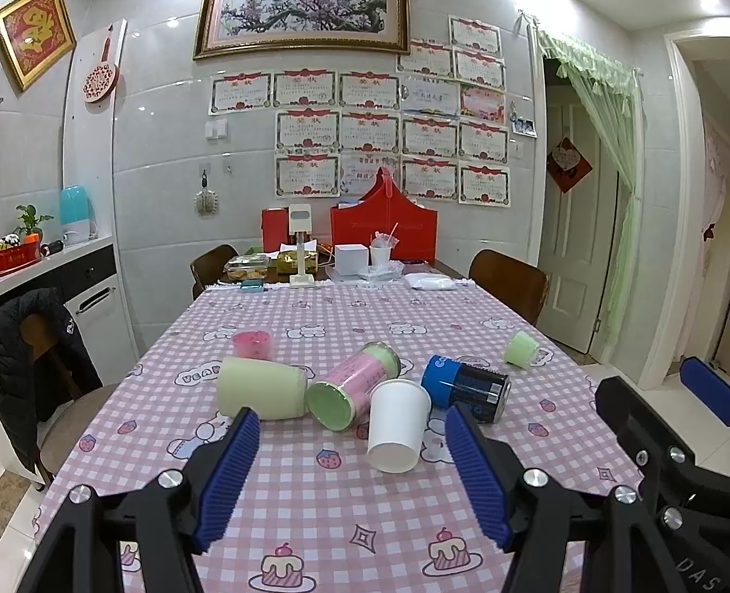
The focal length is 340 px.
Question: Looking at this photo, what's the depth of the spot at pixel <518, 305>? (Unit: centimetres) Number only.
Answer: 95.5

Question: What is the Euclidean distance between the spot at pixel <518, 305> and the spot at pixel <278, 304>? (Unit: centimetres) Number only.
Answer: 70.0

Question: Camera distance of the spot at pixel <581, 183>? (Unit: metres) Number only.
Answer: 1.954

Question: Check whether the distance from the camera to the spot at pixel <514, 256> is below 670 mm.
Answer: No.

